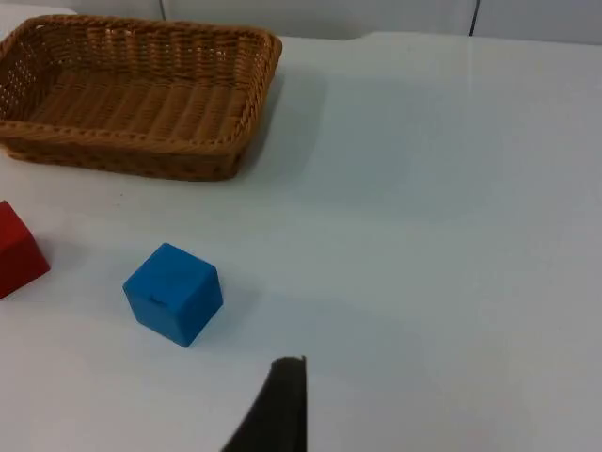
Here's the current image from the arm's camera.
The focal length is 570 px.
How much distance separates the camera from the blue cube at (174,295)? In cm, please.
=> Roughly 41.5 cm from the viewpoint.
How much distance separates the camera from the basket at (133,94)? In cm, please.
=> Roughly 63.2 cm from the viewpoint.
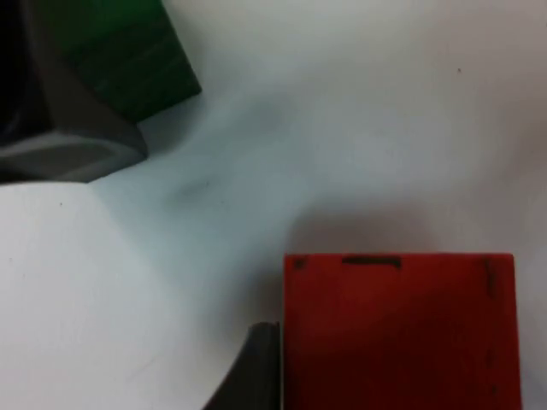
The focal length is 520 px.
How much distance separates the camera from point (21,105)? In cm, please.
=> Roughly 6.5 cm from the viewpoint.
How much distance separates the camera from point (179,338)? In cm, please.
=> Roughly 15.4 cm from the viewpoint.
